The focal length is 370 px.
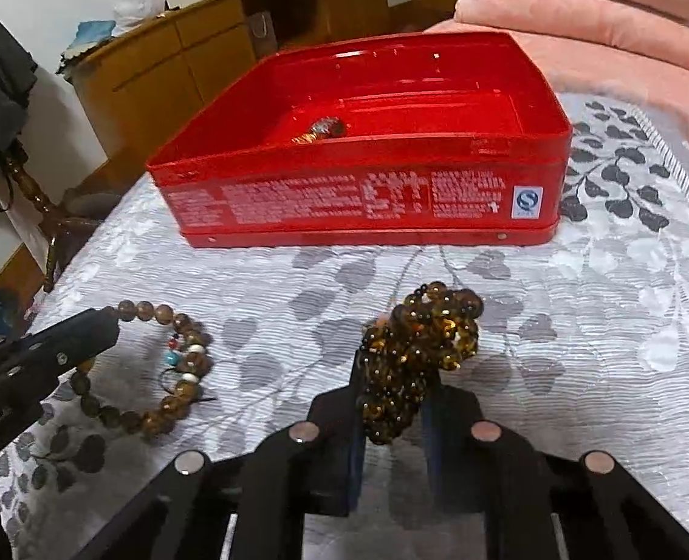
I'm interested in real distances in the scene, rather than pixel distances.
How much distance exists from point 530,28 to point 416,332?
0.881 m

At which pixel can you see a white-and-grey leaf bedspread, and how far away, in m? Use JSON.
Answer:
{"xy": [624, 311], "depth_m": 0.145}

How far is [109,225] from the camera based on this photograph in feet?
1.028

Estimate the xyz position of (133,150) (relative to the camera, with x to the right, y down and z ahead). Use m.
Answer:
(-0.911, -0.529, 1.334)

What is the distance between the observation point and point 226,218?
22.1 cm

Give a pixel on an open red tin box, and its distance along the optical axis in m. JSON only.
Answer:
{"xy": [369, 204], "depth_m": 0.191}

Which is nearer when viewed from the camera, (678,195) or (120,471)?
(120,471)

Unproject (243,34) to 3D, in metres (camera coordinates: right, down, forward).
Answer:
(-0.531, -1.170, 1.480)

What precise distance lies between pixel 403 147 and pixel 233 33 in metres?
1.777

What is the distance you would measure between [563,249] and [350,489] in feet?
0.570

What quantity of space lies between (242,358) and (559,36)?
0.899 m

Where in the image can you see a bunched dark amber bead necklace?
(423, 353)

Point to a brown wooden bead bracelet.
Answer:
(168, 378)

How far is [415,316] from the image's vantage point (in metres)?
0.104

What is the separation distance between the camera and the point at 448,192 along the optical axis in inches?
6.83

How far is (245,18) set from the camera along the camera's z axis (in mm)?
1450

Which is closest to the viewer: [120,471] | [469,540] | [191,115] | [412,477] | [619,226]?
[469,540]

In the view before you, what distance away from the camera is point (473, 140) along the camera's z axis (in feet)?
0.490

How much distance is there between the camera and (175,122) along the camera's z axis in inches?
55.96

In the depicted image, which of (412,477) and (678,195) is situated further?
(678,195)

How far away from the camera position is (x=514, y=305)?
0.166 m
